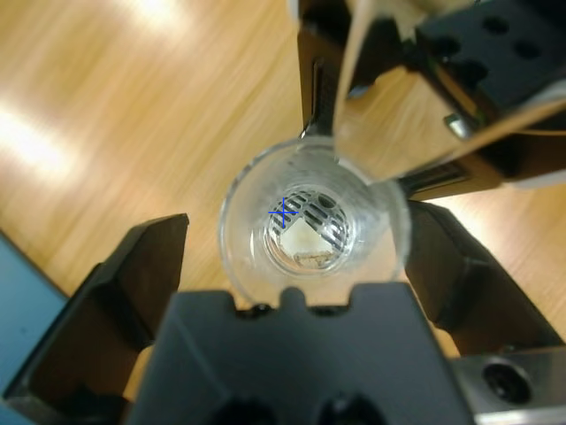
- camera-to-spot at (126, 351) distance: 7.8 cm
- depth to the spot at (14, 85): 20.8 cm
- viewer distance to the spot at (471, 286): 7.5 cm
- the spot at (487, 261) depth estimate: 7.1 cm
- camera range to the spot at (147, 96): 20.5 cm
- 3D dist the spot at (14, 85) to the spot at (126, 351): 27.2 cm
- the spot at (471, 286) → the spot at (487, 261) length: 0.9 cm
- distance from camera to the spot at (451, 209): 19.8 cm
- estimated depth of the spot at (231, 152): 20.4 cm
